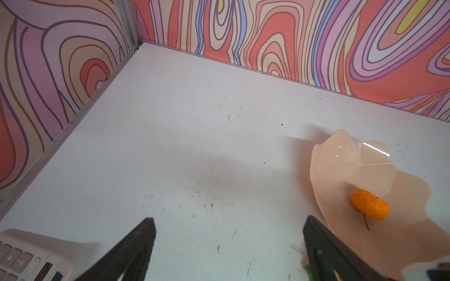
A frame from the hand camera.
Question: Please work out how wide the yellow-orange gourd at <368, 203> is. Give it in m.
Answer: That'd be about 0.038m.

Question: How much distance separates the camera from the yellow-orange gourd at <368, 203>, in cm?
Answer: The camera is 29.3cm from the yellow-orange gourd at <368, 203>.

